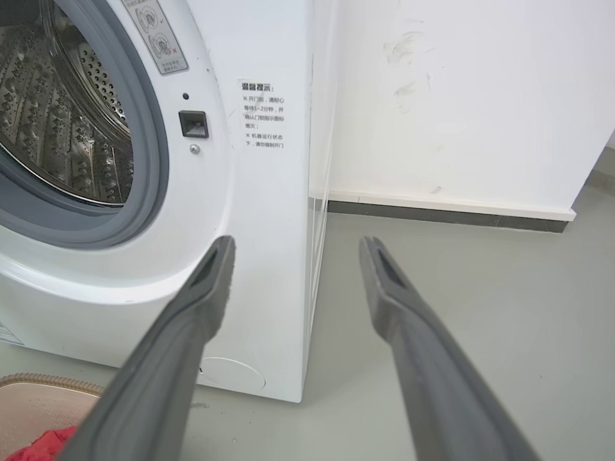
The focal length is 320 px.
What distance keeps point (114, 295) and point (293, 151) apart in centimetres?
33.6

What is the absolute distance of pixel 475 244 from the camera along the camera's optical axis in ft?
2.844

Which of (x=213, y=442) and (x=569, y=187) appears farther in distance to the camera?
(x=569, y=187)

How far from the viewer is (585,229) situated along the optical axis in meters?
0.918

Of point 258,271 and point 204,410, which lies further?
point 204,410

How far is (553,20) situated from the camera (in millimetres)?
616

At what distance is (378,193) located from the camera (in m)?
0.929

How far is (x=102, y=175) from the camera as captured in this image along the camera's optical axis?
622 mm

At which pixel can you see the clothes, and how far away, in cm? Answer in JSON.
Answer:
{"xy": [43, 445], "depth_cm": 38.1}

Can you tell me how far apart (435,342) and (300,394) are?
490 mm

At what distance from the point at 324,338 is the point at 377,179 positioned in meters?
0.478

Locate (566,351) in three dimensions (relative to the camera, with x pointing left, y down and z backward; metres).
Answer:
(-0.507, 0.238, -0.618)

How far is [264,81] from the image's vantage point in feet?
0.693

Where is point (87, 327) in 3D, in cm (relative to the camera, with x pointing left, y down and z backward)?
(34.1, 15.1, -46.3)

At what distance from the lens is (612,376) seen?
577mm

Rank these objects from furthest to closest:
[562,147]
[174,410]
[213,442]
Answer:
[562,147] → [213,442] → [174,410]

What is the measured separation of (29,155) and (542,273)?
1141 millimetres

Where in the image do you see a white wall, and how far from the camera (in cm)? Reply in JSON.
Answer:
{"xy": [492, 97], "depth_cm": 72.3}

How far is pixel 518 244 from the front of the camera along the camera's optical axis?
2.843 feet
